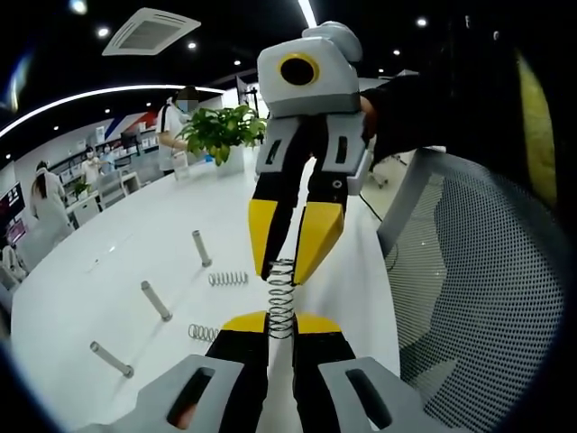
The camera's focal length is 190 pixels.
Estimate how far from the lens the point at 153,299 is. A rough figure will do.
Approx. 0.16 m.

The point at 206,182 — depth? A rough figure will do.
Approx. 0.74 m.

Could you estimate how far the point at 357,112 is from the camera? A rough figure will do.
Approx. 0.12 m.

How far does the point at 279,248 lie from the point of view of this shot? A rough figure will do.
Approx. 0.12 m.

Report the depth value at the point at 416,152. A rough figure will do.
Approx. 0.23 m.

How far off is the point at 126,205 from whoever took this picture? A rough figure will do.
Approx. 0.67 m.

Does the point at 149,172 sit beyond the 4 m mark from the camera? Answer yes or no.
No.

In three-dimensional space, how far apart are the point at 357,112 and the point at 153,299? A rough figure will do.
Approx. 0.27 m.

